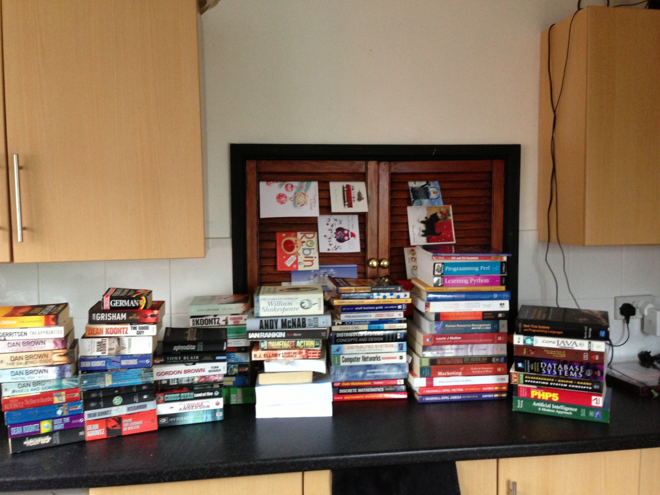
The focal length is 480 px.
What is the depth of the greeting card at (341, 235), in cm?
177.3
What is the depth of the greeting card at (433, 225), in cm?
181.5
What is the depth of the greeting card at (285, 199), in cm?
174.6
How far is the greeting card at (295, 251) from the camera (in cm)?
176.4
